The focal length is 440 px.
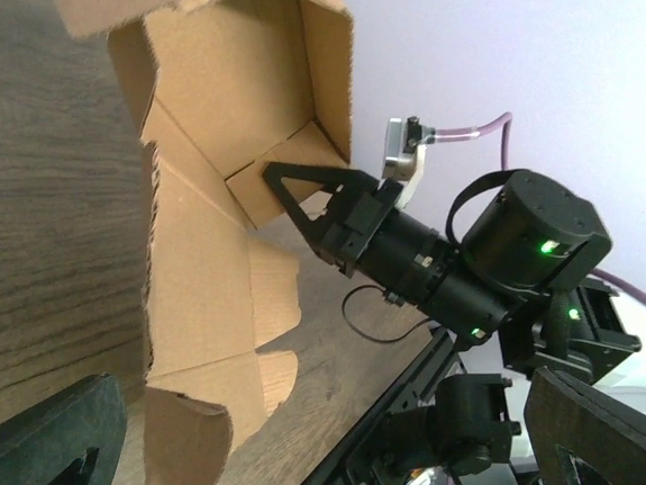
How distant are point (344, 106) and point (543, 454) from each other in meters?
0.214

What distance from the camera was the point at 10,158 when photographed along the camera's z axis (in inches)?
12.48

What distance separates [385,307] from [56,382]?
0.464 m

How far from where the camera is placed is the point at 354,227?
290 mm

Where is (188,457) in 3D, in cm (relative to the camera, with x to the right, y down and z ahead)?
(-4.4, 7.0, 14.3)

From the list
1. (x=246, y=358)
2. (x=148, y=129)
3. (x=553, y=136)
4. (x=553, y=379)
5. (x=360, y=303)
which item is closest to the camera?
(x=553, y=379)

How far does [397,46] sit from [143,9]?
72.4 centimetres

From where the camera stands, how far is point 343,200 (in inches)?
12.43

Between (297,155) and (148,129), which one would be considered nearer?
(148,129)

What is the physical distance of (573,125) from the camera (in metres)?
0.644

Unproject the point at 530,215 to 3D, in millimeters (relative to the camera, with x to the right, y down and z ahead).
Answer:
(119, -15, 250)

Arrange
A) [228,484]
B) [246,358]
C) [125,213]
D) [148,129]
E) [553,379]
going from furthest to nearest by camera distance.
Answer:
[125,213] → [228,484] → [246,358] → [148,129] → [553,379]

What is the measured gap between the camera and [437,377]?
688mm

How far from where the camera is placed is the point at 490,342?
0.760 metres

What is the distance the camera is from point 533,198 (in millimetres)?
259

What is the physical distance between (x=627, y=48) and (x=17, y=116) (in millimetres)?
727

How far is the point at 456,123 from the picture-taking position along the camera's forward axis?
0.727m

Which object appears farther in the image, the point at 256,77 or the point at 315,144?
the point at 315,144

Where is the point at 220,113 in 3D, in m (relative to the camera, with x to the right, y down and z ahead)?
(-0.063, -0.079, 0.269)

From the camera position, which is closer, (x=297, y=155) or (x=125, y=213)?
(x=297, y=155)

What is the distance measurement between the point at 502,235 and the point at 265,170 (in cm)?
17.9

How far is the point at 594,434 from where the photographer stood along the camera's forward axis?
0.072m

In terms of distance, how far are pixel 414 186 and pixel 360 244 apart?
74 millimetres
